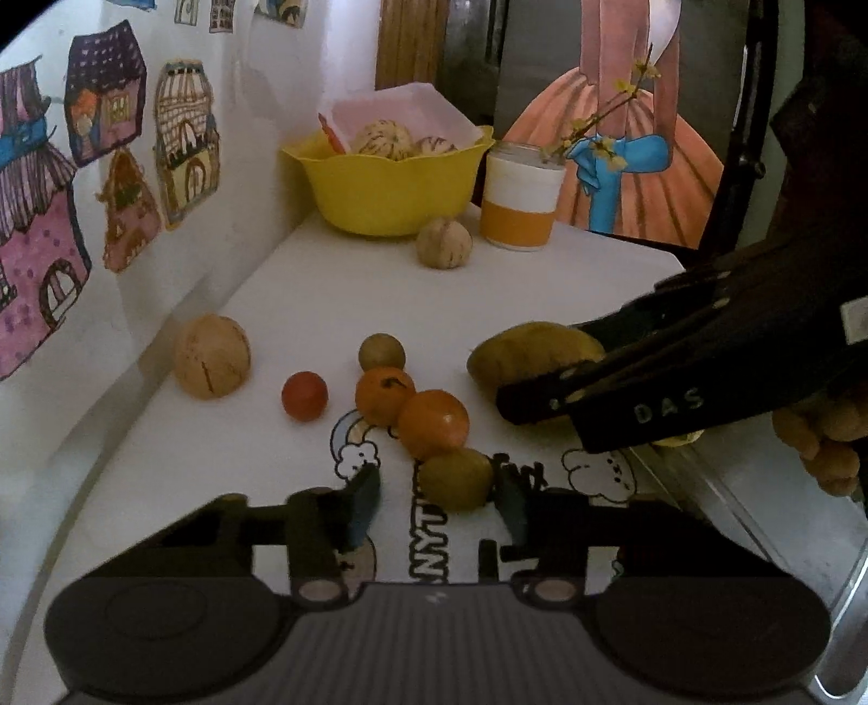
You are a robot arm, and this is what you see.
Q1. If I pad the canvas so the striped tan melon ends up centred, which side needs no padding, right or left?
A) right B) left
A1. A

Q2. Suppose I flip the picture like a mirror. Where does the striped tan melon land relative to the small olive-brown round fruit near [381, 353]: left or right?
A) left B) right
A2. B

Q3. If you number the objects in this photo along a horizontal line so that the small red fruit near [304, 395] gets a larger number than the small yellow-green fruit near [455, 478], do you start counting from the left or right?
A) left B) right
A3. B

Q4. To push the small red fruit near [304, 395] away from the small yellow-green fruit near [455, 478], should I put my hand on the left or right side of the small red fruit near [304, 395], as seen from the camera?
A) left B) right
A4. B

